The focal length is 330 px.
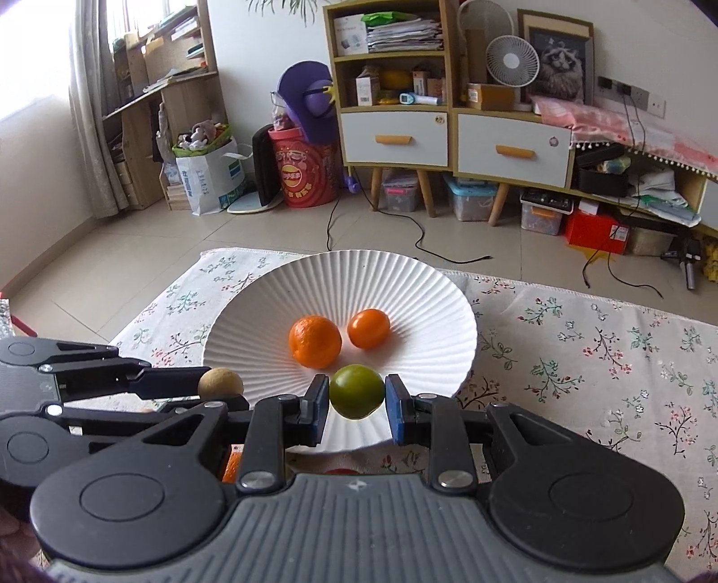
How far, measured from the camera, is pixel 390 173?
1139 millimetres

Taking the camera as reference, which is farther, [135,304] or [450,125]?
[135,304]

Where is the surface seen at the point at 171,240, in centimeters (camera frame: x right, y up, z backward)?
(-82.3, 28.9, -130.7)

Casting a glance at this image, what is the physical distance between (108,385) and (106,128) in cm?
221.9

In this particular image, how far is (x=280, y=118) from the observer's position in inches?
46.15

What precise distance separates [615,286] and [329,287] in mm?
914

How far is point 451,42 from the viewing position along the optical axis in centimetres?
72.1

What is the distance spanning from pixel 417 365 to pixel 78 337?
120.1 cm

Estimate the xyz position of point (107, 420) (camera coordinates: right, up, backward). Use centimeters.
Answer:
(-9.8, -4.5, -9.8)

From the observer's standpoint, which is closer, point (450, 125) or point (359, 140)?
point (450, 125)

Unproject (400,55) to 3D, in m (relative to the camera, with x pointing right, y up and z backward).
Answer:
(0.131, 0.749, -0.794)

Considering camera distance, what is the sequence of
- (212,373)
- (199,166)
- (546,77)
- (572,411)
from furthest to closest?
(199,166) → (546,77) → (572,411) → (212,373)

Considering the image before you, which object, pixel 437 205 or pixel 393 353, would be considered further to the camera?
pixel 437 205

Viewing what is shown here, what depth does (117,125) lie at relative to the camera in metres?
1.463

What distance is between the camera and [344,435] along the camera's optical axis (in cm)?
18.3

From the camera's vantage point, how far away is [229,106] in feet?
4.553

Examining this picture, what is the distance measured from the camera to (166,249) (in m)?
1.249

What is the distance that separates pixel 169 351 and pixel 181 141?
136.7cm

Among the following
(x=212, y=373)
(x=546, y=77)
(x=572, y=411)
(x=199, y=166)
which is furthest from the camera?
(x=199, y=166)

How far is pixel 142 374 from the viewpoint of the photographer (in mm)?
151

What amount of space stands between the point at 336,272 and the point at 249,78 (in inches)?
57.75

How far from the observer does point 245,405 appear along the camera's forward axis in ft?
0.539

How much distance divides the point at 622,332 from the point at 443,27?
93.1 centimetres
